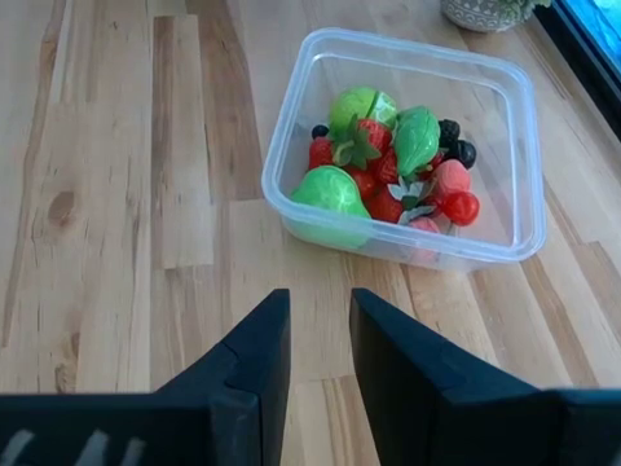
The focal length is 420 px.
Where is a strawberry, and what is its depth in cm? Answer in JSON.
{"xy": [365, 181], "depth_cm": 30.4}
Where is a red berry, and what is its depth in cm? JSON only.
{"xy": [386, 209], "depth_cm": 30.0}
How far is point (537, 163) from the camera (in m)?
0.28
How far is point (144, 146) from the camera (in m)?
0.33
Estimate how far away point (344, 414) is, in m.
0.25
